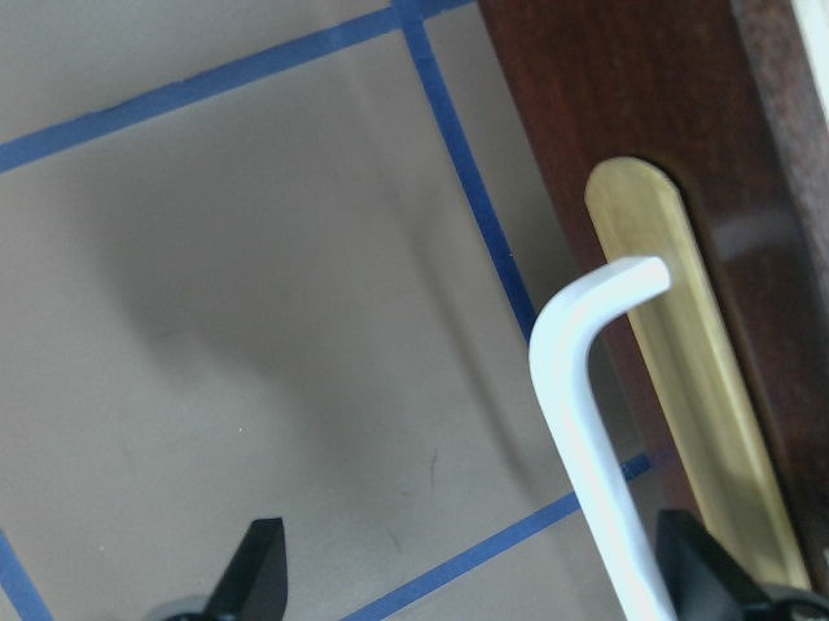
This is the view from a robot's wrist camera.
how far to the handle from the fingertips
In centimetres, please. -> 7.3 centimetres
